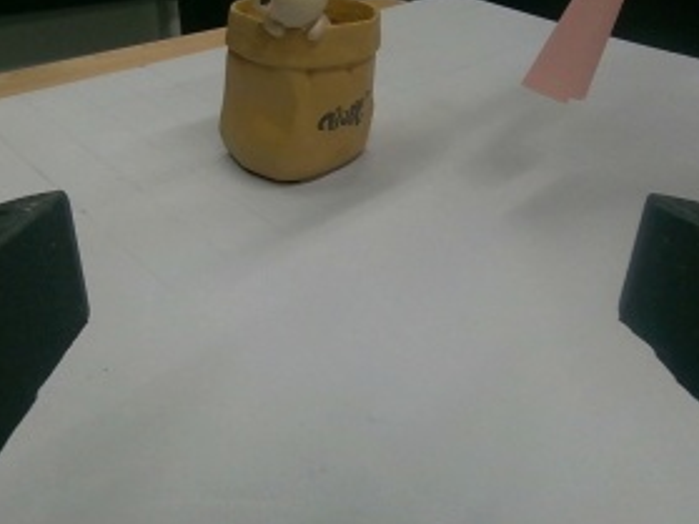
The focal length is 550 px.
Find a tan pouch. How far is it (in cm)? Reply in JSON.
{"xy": [296, 96], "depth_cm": 25.5}
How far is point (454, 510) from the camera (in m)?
0.15
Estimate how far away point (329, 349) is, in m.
0.20
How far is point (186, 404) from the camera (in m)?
0.17
